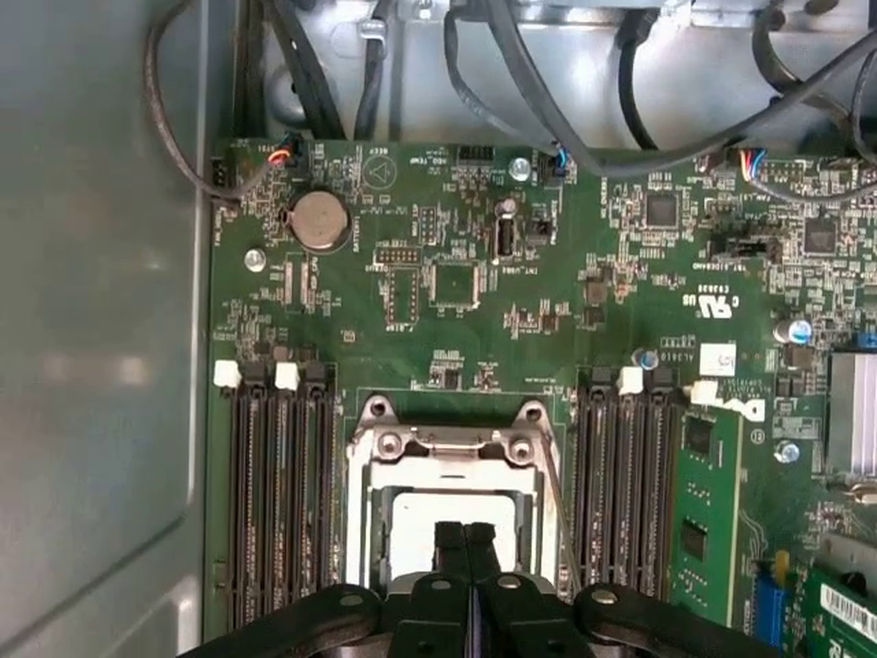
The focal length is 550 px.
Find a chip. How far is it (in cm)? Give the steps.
Position in the image: (662, 215)
Endpoints: (661, 193), (661, 228)
Size in pixels = 228 - 193 = 35 px
Physical size: about 1.2 cm
Depth = focal length * physical size / size in pixels = 550 * 1.2 / 35 = 18.9 cm
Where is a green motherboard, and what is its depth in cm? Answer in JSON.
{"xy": [463, 284], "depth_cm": 19.6}
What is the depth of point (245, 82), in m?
0.209
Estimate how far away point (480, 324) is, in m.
0.196
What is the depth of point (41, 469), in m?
0.119
